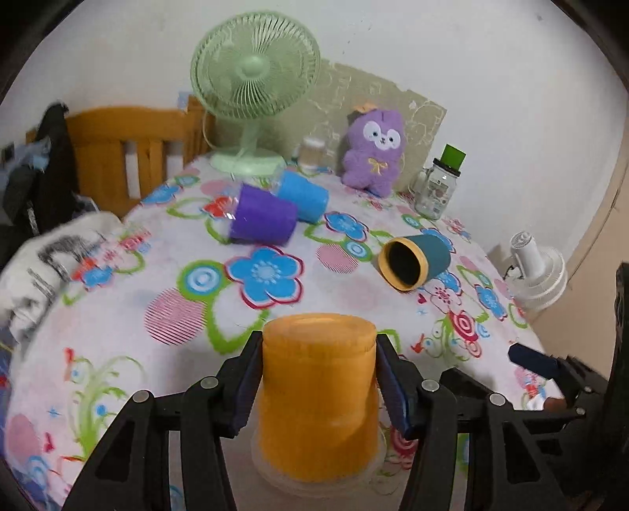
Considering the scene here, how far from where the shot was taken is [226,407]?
0.07 metres

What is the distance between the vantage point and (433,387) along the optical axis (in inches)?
2.79

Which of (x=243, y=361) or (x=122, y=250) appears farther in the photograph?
(x=122, y=250)

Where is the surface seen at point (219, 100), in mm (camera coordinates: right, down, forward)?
(-158, -284, 296)

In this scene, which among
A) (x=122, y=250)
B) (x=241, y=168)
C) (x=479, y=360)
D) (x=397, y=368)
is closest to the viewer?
(x=397, y=368)

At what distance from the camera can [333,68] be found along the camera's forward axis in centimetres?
41.2

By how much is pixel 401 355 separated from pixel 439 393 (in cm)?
15.7

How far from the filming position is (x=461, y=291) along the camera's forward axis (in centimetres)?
33.0

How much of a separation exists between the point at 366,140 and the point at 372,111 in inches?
3.33

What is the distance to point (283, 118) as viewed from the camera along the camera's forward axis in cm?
49.6

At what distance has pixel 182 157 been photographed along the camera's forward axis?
52.5 centimetres

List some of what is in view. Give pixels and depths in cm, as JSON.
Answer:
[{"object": "orange cup", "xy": [317, 397], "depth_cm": 8.5}, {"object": "floral table", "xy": [172, 283], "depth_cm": 20.3}]

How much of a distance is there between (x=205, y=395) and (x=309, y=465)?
5.3cm

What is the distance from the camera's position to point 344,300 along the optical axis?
0.25 metres

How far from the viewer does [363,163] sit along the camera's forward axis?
0.48m

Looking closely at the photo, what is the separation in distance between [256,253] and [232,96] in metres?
0.27

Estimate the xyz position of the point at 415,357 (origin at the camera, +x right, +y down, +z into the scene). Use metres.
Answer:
(0.098, 0.082, 0.216)

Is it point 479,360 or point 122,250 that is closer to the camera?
point 122,250
